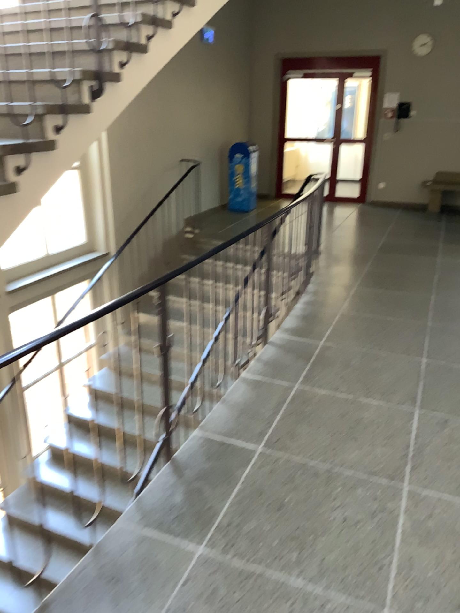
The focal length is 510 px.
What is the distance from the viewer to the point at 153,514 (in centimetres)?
214

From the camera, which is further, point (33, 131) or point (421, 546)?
point (33, 131)

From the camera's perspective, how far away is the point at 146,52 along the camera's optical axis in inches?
125

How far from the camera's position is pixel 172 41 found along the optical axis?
3281 millimetres

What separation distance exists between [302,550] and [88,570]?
2.62ft

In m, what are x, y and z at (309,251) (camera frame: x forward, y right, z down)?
(4.95, 0.77, -0.47)

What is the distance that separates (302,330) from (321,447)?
5.08 feet

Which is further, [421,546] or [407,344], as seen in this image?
[407,344]

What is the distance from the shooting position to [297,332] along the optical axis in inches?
157

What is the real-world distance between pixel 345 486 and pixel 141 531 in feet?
3.00

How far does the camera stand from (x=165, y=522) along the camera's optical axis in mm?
2111

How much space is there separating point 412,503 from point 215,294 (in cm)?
140

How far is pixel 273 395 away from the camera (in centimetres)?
306

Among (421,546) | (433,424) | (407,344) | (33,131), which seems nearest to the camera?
(421,546)

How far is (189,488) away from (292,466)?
1.64 ft

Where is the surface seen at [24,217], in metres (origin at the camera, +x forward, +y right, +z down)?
(2.37, -0.95, -0.38)

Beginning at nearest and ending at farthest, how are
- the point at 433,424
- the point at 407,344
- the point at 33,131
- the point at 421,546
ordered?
the point at 421,546, the point at 33,131, the point at 433,424, the point at 407,344

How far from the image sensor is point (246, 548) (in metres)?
1.98

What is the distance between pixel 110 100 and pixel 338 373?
2150 mm

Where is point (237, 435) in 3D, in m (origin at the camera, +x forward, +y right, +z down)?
(2.67, 0.04, 0.71)

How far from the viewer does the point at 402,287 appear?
493cm

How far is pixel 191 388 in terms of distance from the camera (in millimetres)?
2590

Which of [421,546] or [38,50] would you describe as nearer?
[421,546]
